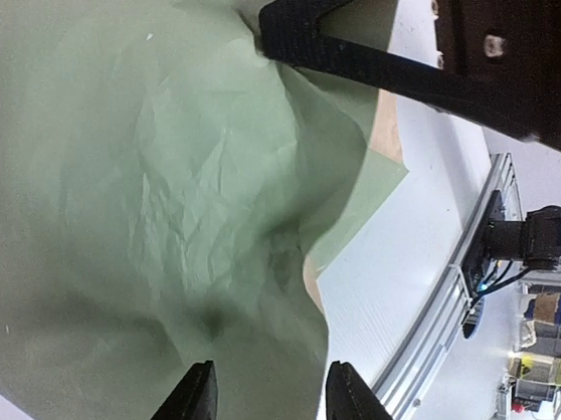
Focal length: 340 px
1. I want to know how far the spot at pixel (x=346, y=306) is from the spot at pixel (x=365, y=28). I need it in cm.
~25.3 centimeters
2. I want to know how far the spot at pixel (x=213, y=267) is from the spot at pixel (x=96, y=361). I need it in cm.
~9.2 centimeters
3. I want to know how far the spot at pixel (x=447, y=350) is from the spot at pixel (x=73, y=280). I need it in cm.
~44.2 centimeters
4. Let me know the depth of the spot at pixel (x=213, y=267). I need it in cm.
The spot at pixel (x=213, y=267) sits about 19.7 centimeters away.
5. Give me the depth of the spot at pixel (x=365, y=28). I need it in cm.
Maybe 8.4 centimeters.
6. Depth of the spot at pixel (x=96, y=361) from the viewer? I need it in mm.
It's 165 millimeters away.
